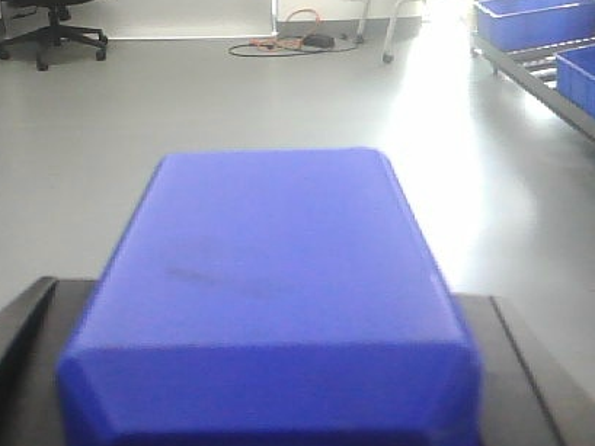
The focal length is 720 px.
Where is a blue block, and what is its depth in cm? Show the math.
Pixel: (269, 301)
Endpoints: (63, 354), (477, 354)
Size in the image = 477 - 63 = 414 px
Actual size ~ 4.2 cm
Depth = focal length * actual size / size in the image = 720 * 4.2 / 414 = 7.3 cm
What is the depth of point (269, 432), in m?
0.067
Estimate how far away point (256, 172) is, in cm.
11.4
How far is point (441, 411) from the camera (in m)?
0.067
